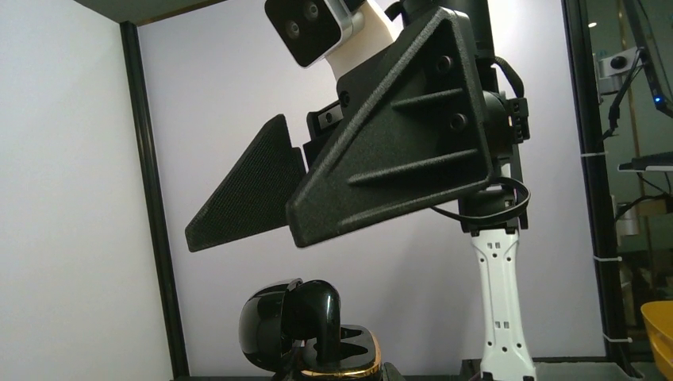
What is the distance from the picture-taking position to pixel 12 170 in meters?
0.600

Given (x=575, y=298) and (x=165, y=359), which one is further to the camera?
(x=165, y=359)

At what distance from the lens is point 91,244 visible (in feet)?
2.381

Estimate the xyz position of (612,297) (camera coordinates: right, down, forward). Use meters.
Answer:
(0.530, 0.202, 0.663)

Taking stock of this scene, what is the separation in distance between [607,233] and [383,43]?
71.3 cm

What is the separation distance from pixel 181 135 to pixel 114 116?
152 millimetres

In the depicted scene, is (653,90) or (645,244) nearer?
(653,90)

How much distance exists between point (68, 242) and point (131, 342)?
0.905 feet

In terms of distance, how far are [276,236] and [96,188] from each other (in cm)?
40.9

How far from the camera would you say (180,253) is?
907 millimetres

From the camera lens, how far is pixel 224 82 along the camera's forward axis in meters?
0.859

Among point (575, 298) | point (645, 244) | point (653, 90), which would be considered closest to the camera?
point (653, 90)

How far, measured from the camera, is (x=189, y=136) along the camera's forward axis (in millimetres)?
888

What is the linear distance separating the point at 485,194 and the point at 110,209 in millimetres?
787

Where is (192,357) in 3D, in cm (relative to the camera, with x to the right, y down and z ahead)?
(-39.0, 43.7, 91.0)

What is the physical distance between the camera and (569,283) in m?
0.699

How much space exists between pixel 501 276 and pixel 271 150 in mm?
394

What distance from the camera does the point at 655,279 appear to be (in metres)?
2.355

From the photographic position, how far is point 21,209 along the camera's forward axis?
0.607m

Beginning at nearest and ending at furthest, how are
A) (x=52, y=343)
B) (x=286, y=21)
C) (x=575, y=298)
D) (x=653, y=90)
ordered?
(x=286, y=21), (x=653, y=90), (x=52, y=343), (x=575, y=298)

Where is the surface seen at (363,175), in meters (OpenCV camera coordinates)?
(0.007, -0.005, 0.103)

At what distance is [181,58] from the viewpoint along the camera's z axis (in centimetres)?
88.5
